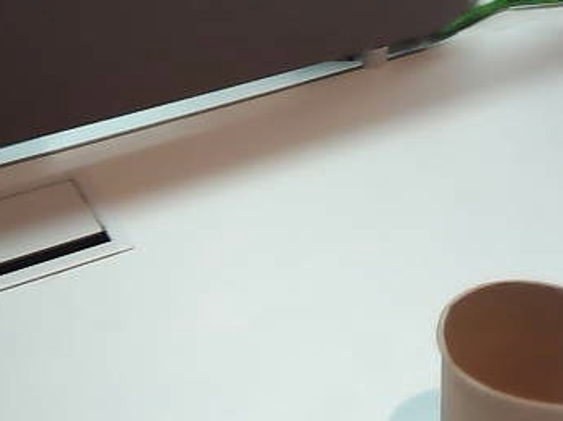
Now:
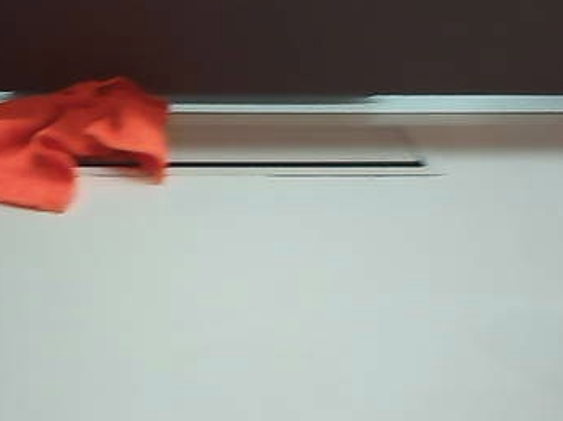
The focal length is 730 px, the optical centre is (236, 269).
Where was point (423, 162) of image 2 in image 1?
[105, 232]
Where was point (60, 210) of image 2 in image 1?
out of view
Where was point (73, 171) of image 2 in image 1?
out of view
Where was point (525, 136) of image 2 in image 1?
[215, 149]
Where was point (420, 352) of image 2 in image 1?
out of view
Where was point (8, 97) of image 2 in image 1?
out of view
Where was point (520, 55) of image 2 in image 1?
[185, 56]
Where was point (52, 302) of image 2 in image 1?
out of view
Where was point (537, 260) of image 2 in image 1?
[251, 370]
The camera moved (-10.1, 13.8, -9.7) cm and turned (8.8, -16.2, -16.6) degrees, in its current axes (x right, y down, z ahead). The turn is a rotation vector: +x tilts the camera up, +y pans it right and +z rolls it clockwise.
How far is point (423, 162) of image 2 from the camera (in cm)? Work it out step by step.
Same point in image 1: (105, 232)
Lens distortion: small
Without the rotation = (105, 232) rotated by (-8.8, 16.2, 16.6) degrees = (310, 338)
Shift in y = 338 - 162 = 176 px
Pixels from centre = 338 - 269 = 69 px
Depth = (focal length * move down - pixels from centre * move ahead) / shift = (730 * 13.8 - 69 * (-9.7)) / 176 = (10074 - (-669.3)) / 176 = 10743.3 / 176 = 61.0 cm
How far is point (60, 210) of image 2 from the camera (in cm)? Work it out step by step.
Same point in image 1: out of view, so can't triangulate
Depth by eye ~ 51.5 cm
